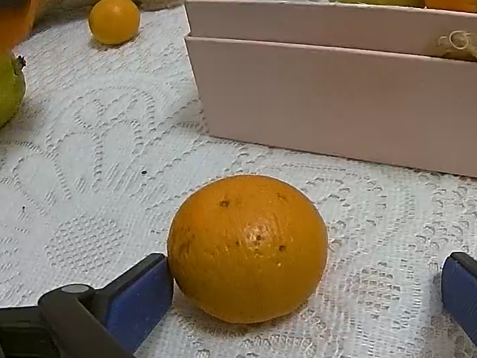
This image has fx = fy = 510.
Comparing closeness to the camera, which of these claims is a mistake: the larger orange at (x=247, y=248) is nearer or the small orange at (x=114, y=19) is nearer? the small orange is nearer
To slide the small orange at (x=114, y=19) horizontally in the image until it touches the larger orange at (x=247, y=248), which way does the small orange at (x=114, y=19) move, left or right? right
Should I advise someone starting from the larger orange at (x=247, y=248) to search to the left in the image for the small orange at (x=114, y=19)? yes
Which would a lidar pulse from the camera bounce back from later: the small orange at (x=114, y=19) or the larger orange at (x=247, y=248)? the small orange
